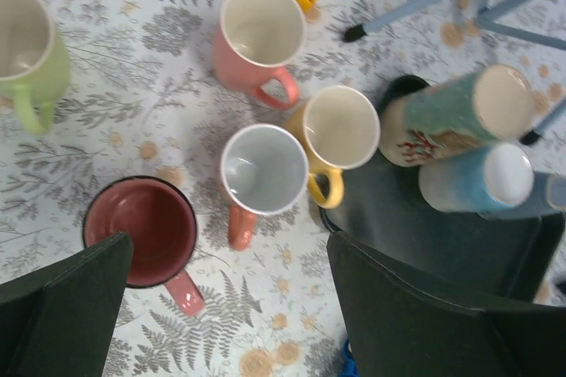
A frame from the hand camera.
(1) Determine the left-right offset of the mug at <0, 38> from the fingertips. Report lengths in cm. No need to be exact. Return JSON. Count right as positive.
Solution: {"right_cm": -22}
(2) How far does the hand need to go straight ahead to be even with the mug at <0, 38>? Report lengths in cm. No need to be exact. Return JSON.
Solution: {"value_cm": 23}
